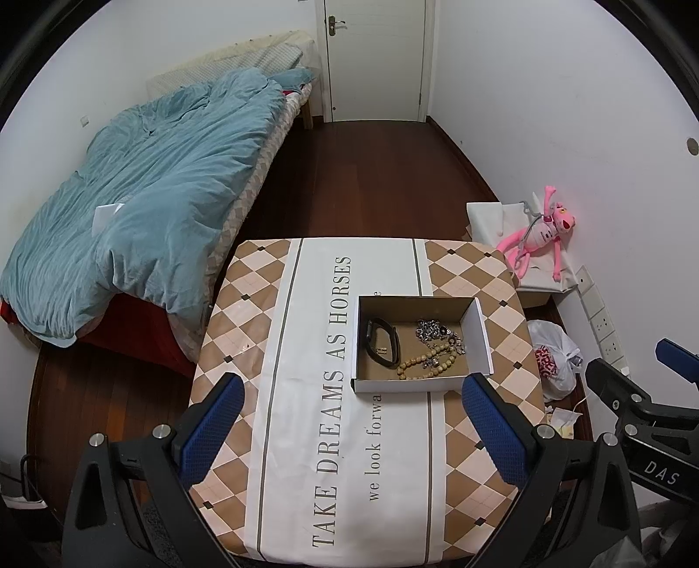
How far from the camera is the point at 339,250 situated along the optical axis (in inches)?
20.33

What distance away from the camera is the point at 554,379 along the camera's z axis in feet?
2.033

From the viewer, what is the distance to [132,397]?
0.736 metres

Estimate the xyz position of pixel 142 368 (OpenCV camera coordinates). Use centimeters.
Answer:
(-83.7, 28.9, 80.6)

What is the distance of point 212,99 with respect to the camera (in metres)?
1.162

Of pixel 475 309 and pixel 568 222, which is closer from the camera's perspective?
pixel 475 309

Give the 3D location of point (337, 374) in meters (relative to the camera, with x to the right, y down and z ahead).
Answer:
(-0.021, 0.112, 0.379)

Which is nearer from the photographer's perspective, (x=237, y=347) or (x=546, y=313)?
(x=237, y=347)

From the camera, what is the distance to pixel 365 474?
295mm

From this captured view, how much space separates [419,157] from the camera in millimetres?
1610

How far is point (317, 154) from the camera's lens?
1648 millimetres

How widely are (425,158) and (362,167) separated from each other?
18.56 inches

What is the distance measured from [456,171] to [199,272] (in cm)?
163.4

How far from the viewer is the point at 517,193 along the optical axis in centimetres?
101.5

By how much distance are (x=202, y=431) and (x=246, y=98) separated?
4.613ft

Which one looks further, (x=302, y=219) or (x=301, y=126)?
(x=301, y=126)

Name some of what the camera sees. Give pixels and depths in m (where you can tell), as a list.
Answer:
- shallow cardboard box (481,332): 0.336 m
- tan wooden bead strand (426,357)
- stiff black band (385,343)

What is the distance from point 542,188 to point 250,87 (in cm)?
147.9
